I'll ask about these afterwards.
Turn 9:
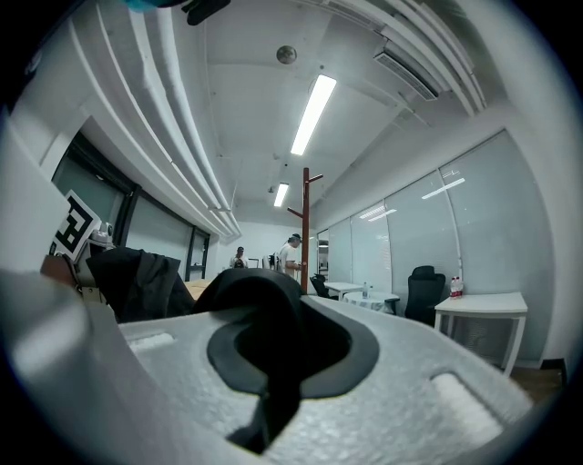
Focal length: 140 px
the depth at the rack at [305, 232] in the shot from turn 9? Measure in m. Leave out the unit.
0.70

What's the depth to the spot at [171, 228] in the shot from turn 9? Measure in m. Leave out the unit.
1.96

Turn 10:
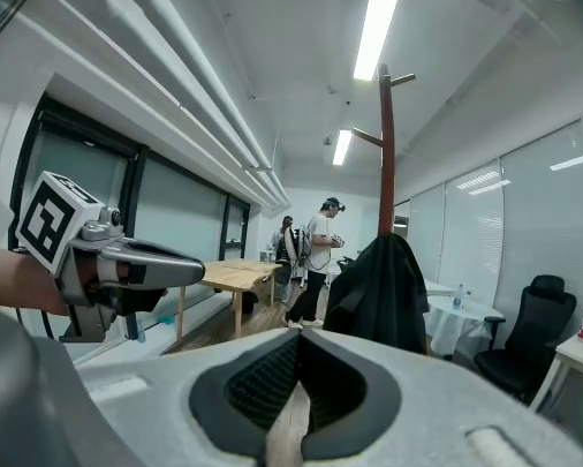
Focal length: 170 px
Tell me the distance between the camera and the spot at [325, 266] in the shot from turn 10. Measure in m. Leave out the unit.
2.16

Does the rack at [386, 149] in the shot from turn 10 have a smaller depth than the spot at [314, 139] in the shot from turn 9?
Yes

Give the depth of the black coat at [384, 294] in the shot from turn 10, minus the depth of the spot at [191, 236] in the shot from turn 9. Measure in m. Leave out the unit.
-2.38

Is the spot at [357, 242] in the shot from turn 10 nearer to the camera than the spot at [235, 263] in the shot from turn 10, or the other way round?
spot at [235, 263] in the shot from turn 10

